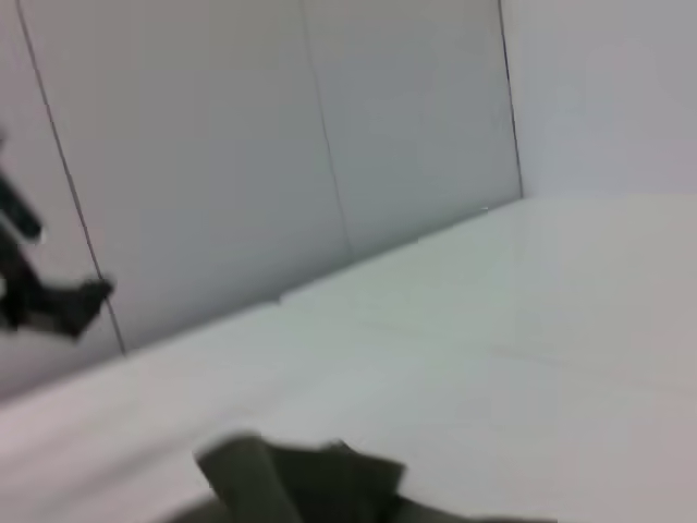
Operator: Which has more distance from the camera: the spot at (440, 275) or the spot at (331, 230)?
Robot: spot at (331, 230)
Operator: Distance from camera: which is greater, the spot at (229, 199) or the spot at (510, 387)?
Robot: spot at (229, 199)
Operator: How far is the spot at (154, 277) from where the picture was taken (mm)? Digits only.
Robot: 907
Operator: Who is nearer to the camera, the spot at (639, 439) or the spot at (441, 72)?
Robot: spot at (639, 439)
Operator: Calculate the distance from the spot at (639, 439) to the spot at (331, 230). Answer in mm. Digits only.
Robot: 693
